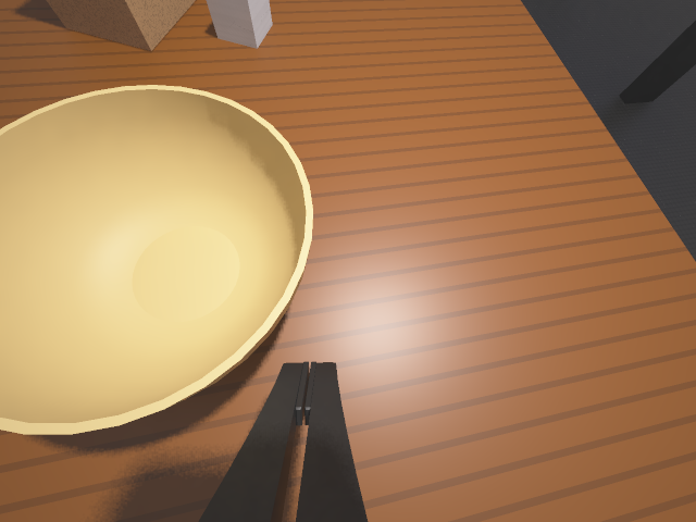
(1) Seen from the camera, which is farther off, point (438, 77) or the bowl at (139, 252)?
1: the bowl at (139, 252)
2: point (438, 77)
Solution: 2
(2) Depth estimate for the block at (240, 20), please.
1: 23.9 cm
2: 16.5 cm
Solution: 1
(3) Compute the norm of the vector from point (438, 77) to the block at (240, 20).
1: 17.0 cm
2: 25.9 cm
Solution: 1
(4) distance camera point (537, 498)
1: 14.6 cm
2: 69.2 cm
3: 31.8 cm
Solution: 1
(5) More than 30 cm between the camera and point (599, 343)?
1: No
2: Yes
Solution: 1
